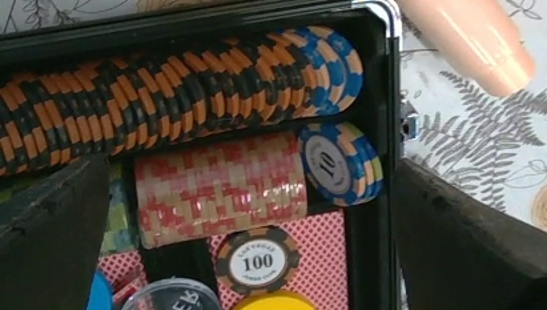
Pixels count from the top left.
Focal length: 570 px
- farther from camera (the point at (112, 73) vs the point at (43, 273)): the point at (112, 73)
- distance the point at (112, 73) to the point at (514, 79): 17.1 centimetres
- the point at (124, 96) → the point at (209, 5) length: 4.9 centimetres
- straight-line distance the point at (43, 228) to the point at (143, 123): 11.3 centimetres
